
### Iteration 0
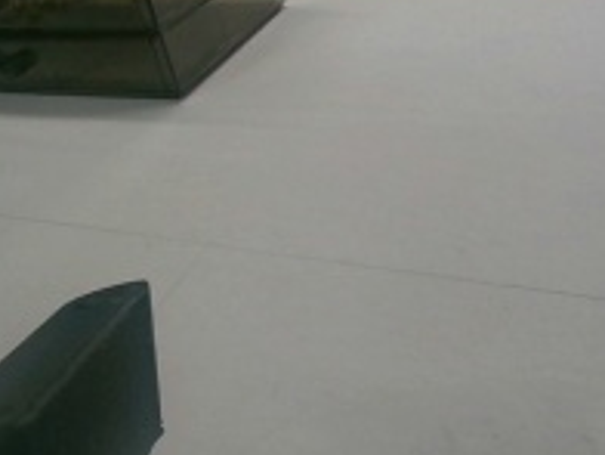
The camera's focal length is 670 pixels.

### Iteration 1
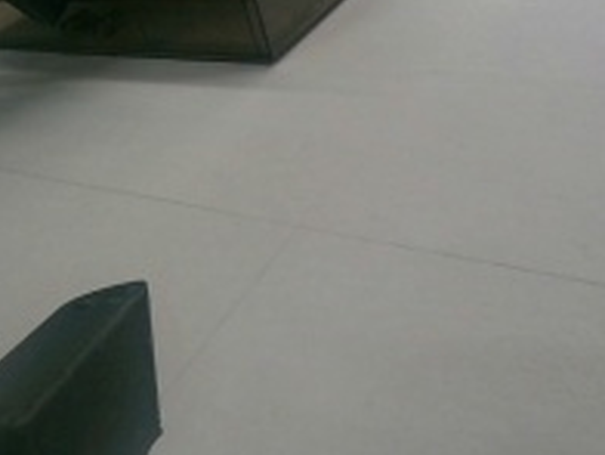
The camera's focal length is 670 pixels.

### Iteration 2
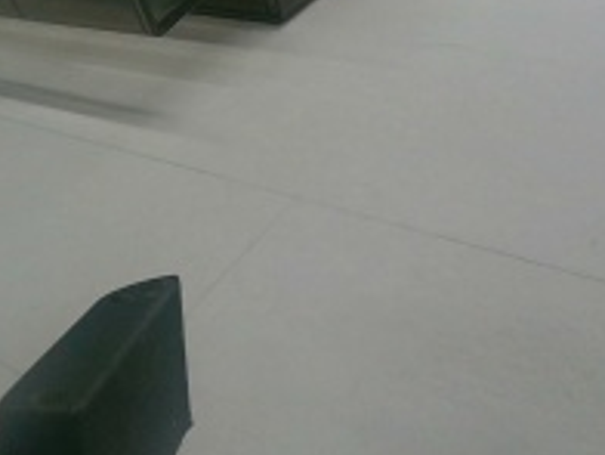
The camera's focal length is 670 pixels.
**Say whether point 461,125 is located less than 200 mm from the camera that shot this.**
no

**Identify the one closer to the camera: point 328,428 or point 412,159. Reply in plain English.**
Looks like point 328,428.

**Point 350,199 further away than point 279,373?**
yes

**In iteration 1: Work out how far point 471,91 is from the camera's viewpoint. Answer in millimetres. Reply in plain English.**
The depth is 277 mm.

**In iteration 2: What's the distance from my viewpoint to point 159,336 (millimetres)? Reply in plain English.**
90 mm, roughly.

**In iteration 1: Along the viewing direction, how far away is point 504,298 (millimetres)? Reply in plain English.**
Roughly 185 mm from the viewpoint.

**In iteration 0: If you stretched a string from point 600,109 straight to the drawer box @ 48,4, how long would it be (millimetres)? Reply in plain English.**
It comes to 273 mm.

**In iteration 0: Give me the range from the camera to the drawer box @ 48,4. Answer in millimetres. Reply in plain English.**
That's 359 mm.

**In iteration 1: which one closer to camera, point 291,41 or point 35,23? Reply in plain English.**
Point 291,41 is in front.

